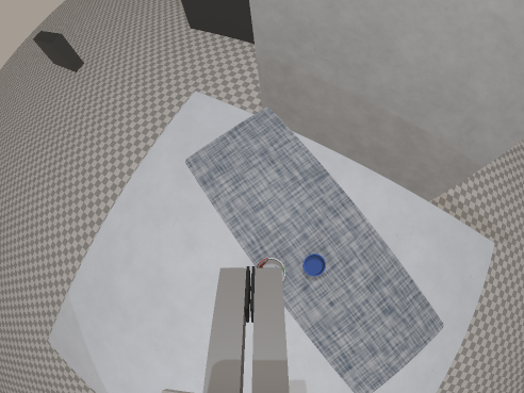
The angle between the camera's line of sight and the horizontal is 72 deg.
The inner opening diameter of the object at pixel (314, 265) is 3.6 centimeters.
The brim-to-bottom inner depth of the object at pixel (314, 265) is 2.3 centimeters.
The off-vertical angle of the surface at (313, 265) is 90 deg.
